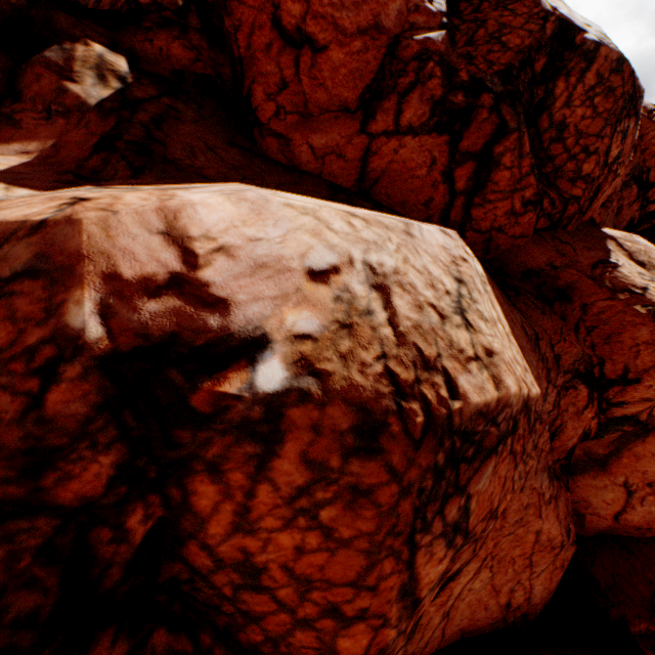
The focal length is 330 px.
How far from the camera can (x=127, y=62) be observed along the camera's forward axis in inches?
401

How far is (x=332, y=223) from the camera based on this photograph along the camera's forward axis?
212 inches

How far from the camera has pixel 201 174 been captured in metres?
8.08

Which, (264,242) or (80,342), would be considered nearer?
(80,342)

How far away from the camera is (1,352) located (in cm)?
316

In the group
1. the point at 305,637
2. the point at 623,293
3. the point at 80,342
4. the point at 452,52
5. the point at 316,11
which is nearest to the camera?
the point at 80,342

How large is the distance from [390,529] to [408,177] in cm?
1044

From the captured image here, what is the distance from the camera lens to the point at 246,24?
32.3ft

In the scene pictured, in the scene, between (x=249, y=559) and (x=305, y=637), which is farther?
(x=305, y=637)

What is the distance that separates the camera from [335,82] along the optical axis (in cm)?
1031

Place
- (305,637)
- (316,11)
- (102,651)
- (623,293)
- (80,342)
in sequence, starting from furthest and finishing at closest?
(623,293) → (316,11) → (305,637) → (102,651) → (80,342)

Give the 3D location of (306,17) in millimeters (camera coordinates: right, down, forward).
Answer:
(-613, -9040, 9562)

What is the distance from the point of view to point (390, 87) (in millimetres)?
10180

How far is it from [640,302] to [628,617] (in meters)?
13.5

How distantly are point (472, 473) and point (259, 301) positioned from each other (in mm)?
3944

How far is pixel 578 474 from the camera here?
50.9 ft

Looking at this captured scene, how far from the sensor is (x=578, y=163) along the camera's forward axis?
1208 cm

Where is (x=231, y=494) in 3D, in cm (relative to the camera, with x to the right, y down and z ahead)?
(-112, 195, 382)

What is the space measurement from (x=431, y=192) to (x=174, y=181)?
323 inches

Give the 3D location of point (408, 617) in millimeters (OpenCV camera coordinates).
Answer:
(1181, 4212, 4754)

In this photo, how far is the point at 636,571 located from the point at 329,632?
19.6 m

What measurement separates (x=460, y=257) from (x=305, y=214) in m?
3.22

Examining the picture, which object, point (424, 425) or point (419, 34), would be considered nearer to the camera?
point (424, 425)
